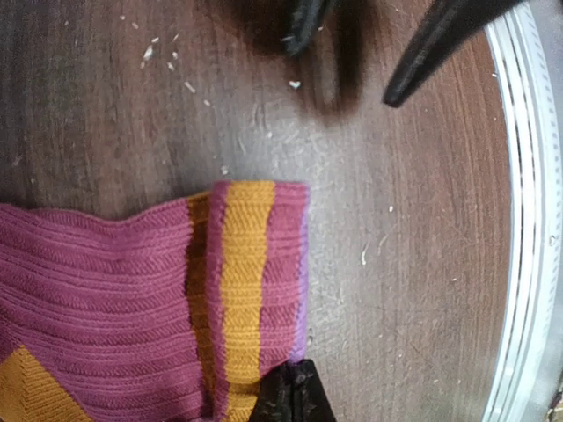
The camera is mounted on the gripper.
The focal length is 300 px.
Between the spot at (504, 135) and the spot at (405, 66), which is further from where the shot was taken? Use a full sentence.
When the spot at (405, 66) and the spot at (504, 135) are compared by camera distance, the farther is the spot at (504, 135).
For this image, determine the depth of the spot at (197, 405). Tell me briefly.
The camera depth at the spot at (197, 405) is 81 millimetres.
Where along the depth axis is the spot at (298, 193), counting from the camera? Tell me briefly.
The spot at (298, 193) is at a depth of 77 millimetres.
How much distance separates the camera from the spot at (173, 118)? Use a full sentence.
The camera is separated from the spot at (173, 118) by 81 millimetres.
Can you tell how far the spot at (425, 407) is from the camera? Use a full sentence.
The camera sees the spot at (425, 407) at a depth of 145 millimetres.
What distance separates the spot at (95, 129) from the camera? Use a full sentence.
Measured from the camera, the spot at (95, 129) is 71 millimetres away.
